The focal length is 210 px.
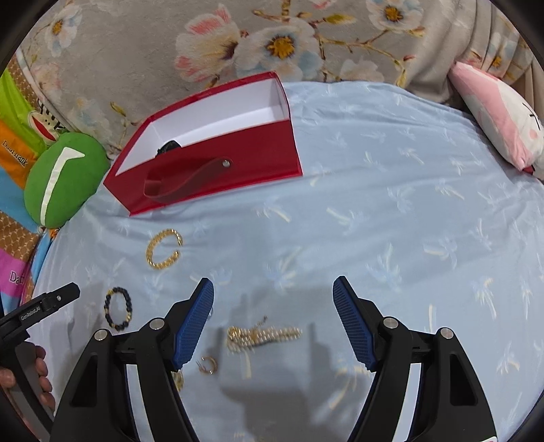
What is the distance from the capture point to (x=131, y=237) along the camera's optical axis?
0.290 m

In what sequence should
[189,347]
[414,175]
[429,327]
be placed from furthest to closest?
[414,175] → [429,327] → [189,347]

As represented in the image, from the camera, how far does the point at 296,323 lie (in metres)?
0.174

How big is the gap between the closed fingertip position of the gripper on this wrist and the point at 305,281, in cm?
7.6

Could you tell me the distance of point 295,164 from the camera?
0.285m

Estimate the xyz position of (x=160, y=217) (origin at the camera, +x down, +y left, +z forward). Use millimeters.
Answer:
(-19, 180, 304)

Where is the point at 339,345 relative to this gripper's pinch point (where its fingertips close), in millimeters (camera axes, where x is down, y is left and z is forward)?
(63, -55, 24)

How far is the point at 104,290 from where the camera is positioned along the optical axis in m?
0.236

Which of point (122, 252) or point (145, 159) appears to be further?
point (145, 159)

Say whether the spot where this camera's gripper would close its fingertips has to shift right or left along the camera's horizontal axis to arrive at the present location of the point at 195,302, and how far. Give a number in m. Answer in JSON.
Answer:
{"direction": "left", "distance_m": 0.037}

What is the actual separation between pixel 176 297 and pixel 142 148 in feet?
1.185

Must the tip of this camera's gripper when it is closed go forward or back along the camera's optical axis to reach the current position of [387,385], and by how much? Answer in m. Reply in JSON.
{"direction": "back", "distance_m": 0.086}

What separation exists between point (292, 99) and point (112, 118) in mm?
528

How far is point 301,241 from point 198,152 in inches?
6.78

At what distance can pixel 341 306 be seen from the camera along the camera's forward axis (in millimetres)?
99

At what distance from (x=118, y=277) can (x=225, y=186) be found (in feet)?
0.720

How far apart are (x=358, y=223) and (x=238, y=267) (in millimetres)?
143

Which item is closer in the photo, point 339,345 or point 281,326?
point 339,345

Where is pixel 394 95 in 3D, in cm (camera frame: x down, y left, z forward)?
(-33.0, -30.1, 38.0)

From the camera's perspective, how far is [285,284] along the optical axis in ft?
0.657

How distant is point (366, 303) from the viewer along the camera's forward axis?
8.6cm

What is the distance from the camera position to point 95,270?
266 millimetres

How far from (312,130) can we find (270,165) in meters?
0.163

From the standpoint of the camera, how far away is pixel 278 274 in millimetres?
208

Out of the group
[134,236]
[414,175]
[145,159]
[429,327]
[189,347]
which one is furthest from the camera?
[145,159]

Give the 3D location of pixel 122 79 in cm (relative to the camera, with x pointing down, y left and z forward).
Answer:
(-39.2, 39.6, 33.6)

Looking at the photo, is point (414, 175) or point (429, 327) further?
point (414, 175)
